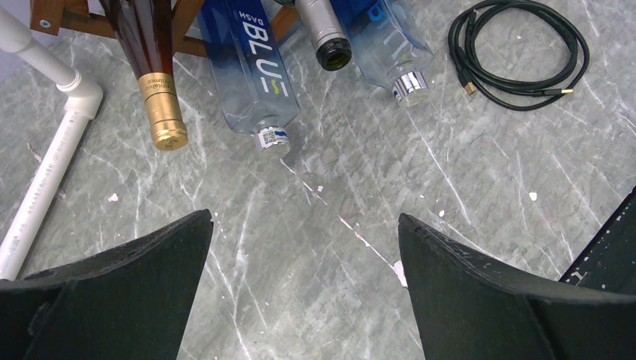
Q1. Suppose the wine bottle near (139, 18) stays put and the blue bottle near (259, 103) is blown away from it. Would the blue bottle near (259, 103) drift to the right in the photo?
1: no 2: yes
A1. 2

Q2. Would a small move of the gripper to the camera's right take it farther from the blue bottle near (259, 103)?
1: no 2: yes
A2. 2

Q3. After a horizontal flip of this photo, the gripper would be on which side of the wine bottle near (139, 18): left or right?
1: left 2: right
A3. 1

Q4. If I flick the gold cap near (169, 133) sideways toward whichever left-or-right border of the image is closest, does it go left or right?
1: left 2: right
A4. 1

